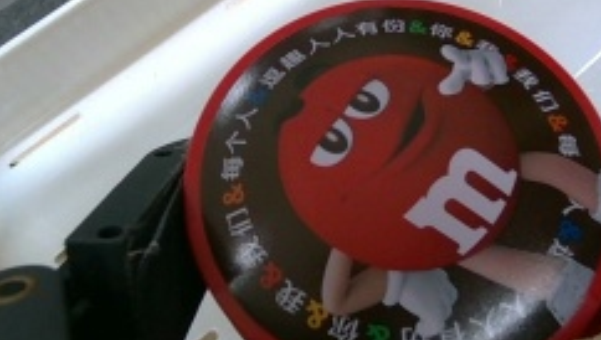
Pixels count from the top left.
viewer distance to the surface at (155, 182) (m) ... 0.09
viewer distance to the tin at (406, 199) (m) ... 0.08
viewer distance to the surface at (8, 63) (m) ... 0.22
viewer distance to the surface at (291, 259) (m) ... 0.08
